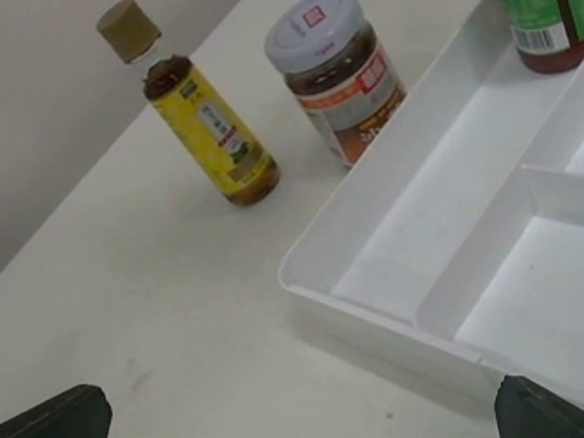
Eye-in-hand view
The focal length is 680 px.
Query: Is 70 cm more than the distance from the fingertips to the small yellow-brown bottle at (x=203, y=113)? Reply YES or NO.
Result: YES
